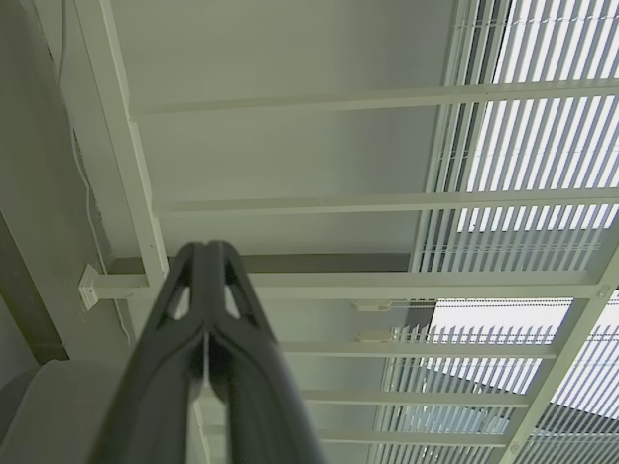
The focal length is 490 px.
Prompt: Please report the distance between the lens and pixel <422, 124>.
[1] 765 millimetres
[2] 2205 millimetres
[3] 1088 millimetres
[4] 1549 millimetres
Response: [3]

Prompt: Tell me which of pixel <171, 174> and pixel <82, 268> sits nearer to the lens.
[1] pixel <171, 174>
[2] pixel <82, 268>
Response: [2]

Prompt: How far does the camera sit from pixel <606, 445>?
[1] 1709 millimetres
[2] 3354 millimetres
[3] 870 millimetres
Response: [1]

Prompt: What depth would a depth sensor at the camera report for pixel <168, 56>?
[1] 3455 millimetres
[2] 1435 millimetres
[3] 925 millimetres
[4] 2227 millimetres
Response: [3]

